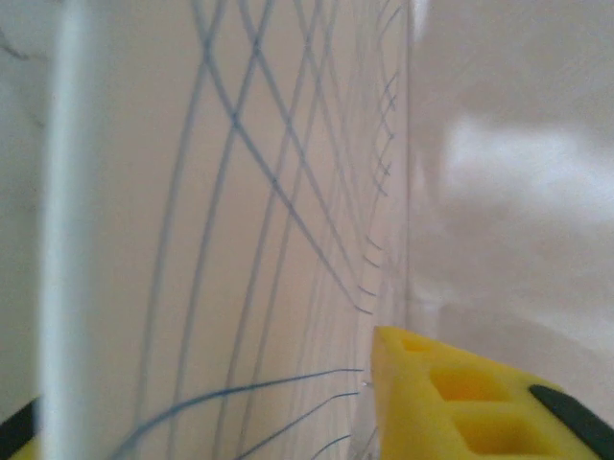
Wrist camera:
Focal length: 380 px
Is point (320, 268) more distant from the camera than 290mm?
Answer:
no
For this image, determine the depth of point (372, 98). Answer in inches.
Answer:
about 8.4in
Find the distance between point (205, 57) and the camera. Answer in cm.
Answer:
about 9.6cm
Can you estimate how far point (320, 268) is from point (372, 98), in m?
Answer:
about 0.101m
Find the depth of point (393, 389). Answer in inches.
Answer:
about 2.8in
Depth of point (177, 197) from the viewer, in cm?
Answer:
about 9.8cm
